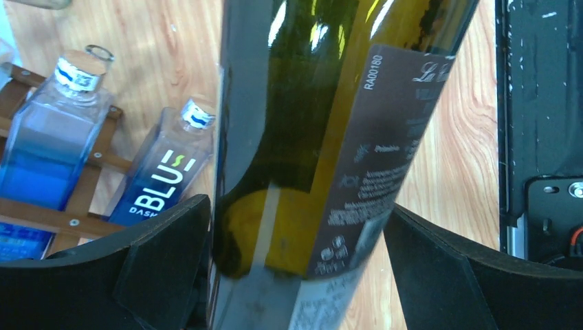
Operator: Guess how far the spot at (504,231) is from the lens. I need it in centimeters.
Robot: 29.3
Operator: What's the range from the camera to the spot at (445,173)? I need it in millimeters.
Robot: 301
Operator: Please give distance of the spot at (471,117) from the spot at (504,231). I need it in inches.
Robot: 4.7
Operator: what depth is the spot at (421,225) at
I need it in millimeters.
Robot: 108
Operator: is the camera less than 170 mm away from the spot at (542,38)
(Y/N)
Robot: N.
